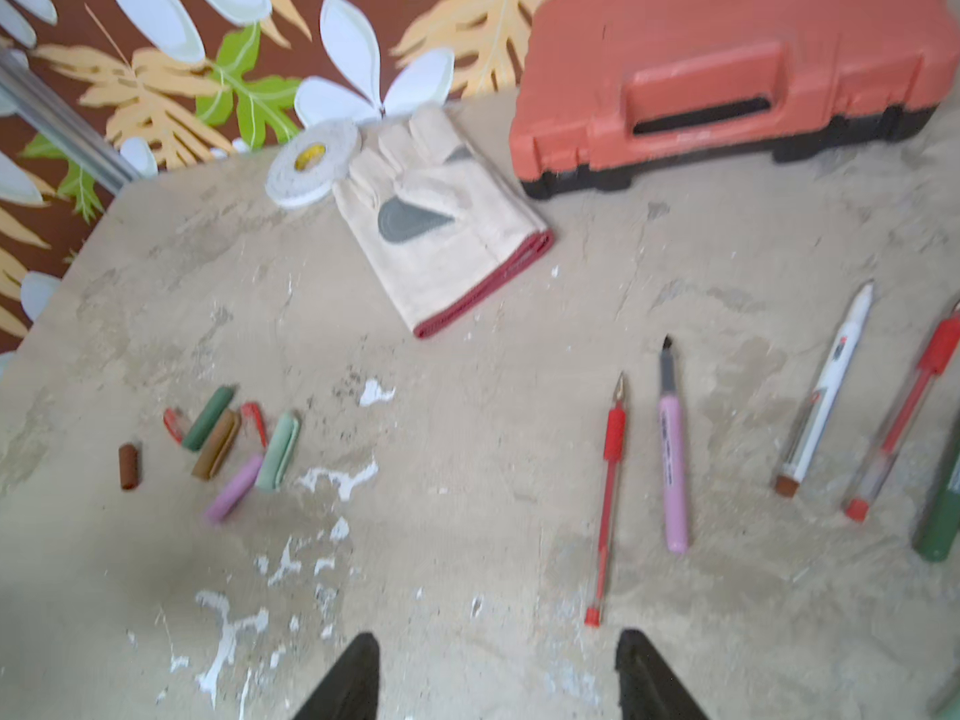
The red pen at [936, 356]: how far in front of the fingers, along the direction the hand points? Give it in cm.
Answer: 15.5
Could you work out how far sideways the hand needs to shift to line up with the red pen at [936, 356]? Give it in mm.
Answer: right by 225
